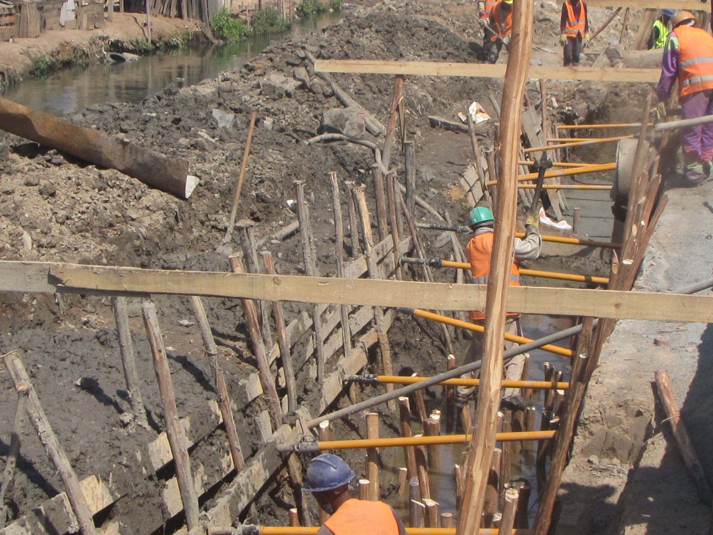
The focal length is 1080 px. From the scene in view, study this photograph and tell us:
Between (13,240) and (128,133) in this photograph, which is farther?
(128,133)

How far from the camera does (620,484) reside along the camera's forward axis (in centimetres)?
599

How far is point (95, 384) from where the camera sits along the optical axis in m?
5.80

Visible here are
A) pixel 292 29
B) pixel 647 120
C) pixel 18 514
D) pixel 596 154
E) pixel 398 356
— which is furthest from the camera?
pixel 292 29

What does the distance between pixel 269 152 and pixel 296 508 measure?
6449 millimetres

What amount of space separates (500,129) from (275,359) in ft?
14.3

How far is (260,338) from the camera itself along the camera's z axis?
6372 mm

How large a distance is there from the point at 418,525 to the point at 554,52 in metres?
16.9

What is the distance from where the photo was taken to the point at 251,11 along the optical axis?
3423 centimetres

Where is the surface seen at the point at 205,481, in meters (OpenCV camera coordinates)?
(-0.78, 1.10, 5.80)

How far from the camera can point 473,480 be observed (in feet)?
8.67

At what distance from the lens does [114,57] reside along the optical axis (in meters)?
27.8

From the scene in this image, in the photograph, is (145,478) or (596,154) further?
(596,154)

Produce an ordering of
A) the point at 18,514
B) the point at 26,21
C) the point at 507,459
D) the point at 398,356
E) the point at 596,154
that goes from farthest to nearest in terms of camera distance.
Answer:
the point at 26,21, the point at 596,154, the point at 398,356, the point at 507,459, the point at 18,514

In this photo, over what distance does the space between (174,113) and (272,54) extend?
526cm

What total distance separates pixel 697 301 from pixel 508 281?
575mm

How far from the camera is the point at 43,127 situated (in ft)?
34.5

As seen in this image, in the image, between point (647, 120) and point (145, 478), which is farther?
point (647, 120)

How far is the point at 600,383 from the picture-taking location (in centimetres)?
677

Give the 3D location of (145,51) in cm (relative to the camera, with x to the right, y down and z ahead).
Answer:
(-565, -580, 2895)

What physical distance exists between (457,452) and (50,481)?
3.68m

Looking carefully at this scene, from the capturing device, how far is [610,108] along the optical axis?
18168mm

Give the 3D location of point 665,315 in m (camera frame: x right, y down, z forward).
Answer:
(0.94, 0.15, 3.26)
